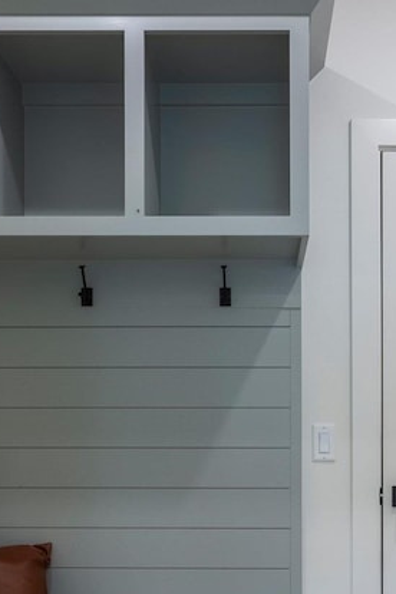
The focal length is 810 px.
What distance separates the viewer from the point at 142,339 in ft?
8.98

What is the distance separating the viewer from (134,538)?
2631 mm

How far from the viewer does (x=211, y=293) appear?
8.95 feet

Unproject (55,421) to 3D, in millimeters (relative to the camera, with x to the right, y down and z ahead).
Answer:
(-475, 419, 2723)

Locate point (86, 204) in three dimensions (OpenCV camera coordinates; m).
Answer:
(-0.36, -0.29, 2.80)

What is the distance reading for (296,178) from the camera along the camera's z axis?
7.39ft

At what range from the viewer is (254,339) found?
2.70 metres

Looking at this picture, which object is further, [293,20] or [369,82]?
[369,82]

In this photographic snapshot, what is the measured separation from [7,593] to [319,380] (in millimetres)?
1188

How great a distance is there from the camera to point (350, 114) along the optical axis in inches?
110

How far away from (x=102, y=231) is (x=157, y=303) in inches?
19.9

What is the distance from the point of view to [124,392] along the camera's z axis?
2.72 meters

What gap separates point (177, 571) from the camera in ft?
8.53

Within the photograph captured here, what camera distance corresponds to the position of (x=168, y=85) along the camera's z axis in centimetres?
281

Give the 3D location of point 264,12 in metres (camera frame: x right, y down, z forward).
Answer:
(0.19, -0.77, 2.37)

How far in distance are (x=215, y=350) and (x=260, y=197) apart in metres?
0.54

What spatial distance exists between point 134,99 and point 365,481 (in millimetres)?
1375

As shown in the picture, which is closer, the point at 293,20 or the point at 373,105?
the point at 293,20

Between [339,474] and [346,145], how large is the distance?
1099mm

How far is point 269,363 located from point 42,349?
758 millimetres

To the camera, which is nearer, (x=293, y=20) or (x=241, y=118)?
(x=293, y=20)
